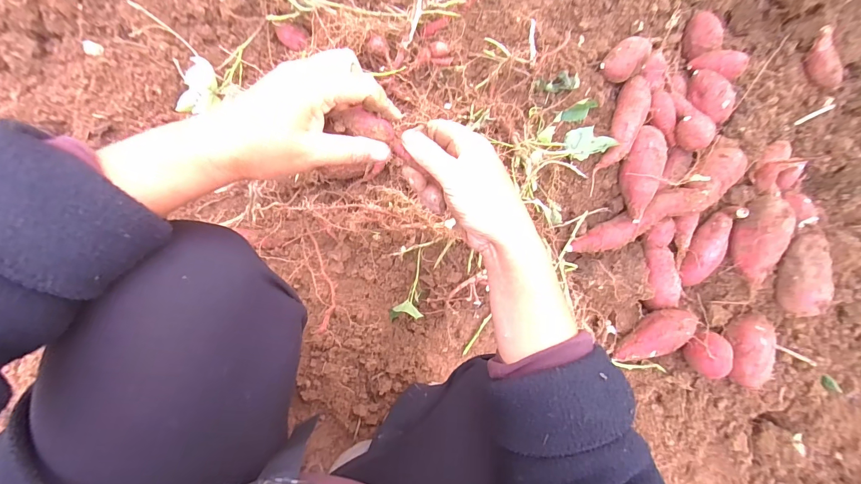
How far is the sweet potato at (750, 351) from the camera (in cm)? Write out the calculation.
Edge pixels: (751, 314), (752, 388)
Physical span ≈ 14.2 cm
Span in pixels = √((752 − 751)² + (388 − 314)²) = 74 px
Focal length ≈ 360 px
Depth = focal length × physical span / span in pixels = 360 × 14.2 / 74 = 69.1 cm
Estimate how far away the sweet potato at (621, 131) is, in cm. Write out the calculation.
Edge pixels: (631, 78), (590, 197)
Physical span ≈ 22.8 cm
Span in pixels = √((631 − 590)² + (197 − 78)²) = 126 px
Depth = focal length × physical span / span in pixels = 360 × 22.8 / 126 = 65.1 cm
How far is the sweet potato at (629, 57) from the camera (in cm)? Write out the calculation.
Edge pixels: (606, 80), (648, 38)
Physical span ≈ 10.7 cm
Span in pixels = √((648 − 606)² + (80 − 38)²) = 59 px
Depth = focal length × physical span / span in pixels = 360 × 10.7 / 59 = 65.3 cm
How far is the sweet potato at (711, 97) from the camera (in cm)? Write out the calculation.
Edge pixels: (690, 77), (733, 110)
Physical span ≈ 10.3 cm
Span in pixels = √((733 − 690)² + (110 − 77)²) = 54 px
Depth = focal length × physical span / span in pixels = 360 × 10.3 / 54 = 68.7 cm
